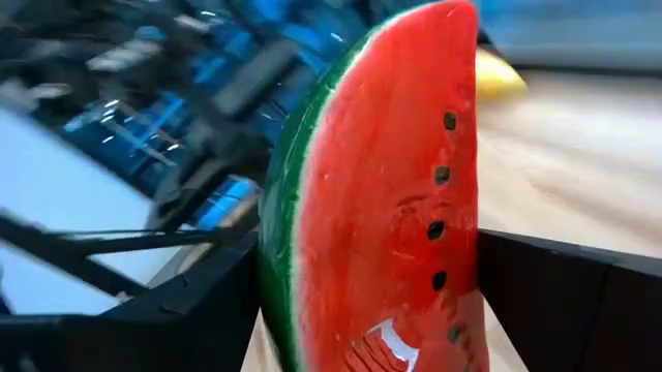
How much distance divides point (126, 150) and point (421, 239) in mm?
3876

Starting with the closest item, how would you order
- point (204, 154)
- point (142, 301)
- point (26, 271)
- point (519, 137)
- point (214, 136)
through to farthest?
point (142, 301), point (519, 137), point (214, 136), point (204, 154), point (26, 271)

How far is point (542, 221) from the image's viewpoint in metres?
0.29

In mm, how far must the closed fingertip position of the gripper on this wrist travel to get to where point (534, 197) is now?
269

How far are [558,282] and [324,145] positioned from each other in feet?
0.18

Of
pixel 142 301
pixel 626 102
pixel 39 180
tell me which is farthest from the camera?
pixel 39 180

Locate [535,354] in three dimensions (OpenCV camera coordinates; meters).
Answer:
(0.046, 0.039, 0.076)

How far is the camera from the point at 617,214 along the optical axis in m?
0.26

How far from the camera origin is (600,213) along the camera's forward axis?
0.27m

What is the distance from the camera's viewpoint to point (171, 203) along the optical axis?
1.00 metres

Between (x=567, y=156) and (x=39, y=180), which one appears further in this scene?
(x=39, y=180)

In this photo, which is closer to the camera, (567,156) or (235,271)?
(235,271)

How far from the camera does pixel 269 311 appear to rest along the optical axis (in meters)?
0.08

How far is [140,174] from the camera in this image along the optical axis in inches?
134.07

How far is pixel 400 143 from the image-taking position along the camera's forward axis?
80mm

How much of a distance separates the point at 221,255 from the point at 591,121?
0.38 meters

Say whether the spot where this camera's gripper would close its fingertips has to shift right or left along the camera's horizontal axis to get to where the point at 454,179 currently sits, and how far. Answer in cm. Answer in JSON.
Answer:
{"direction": "right", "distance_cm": 1.9}

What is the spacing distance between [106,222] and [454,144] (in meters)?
3.62

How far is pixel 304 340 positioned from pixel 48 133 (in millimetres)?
4025

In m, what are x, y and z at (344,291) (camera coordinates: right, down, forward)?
(0.002, 0.024, 0.076)

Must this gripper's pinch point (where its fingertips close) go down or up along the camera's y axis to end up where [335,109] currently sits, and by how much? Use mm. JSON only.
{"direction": "up", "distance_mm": 35}

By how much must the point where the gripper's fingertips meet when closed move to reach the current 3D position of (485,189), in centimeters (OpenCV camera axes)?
(14.8, -1.5, 24.9)

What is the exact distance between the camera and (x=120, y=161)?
10.873 ft

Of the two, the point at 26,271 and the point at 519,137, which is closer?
the point at 519,137

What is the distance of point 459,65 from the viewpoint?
83 mm

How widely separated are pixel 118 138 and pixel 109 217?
78.2cm

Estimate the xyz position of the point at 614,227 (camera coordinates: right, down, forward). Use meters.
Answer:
(0.212, 0.032, 0.254)
